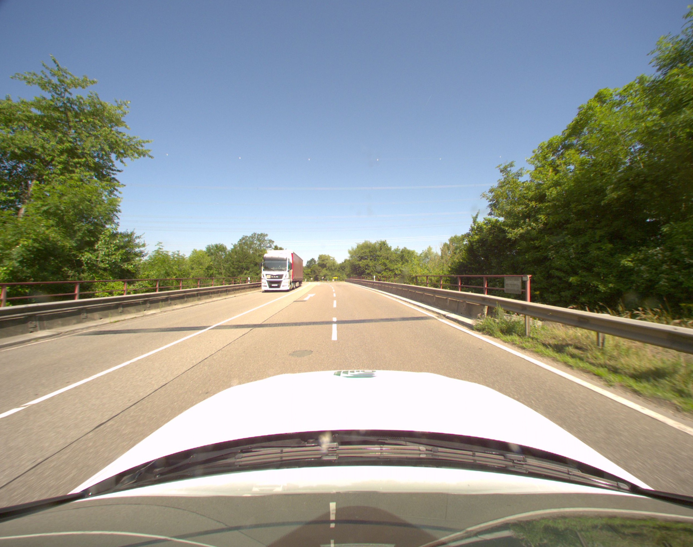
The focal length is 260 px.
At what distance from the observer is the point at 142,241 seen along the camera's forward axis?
16.2m

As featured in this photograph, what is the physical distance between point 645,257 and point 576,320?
3961 millimetres

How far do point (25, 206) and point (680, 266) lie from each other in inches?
923

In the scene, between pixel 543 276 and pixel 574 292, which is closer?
pixel 574 292

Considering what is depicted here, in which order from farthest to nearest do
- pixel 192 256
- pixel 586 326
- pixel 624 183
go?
pixel 192 256 > pixel 624 183 > pixel 586 326

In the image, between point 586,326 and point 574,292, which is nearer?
point 586,326

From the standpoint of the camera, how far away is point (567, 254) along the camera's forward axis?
26.8ft

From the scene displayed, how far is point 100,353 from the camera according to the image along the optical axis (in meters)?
5.27

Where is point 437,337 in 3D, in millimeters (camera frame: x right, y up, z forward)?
(2010, -1500, 6029)

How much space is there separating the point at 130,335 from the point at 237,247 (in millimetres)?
59438

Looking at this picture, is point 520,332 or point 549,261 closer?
point 520,332

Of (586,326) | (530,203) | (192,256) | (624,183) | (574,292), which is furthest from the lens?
(192,256)

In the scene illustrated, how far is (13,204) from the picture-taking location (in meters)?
13.0

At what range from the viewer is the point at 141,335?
676 cm

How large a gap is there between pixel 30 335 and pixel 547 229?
15861 millimetres

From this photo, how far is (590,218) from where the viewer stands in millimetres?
8006

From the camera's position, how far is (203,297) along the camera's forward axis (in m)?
15.4

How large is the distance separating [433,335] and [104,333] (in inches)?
346

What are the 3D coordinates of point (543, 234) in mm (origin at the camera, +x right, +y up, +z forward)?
(6901, 1340, 9309)

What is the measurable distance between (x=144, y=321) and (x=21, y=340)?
2.78 metres

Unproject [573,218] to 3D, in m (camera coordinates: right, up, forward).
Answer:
(7.17, 1.70, 8.35)

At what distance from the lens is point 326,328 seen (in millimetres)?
7282

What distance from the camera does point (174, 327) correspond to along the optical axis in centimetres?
768
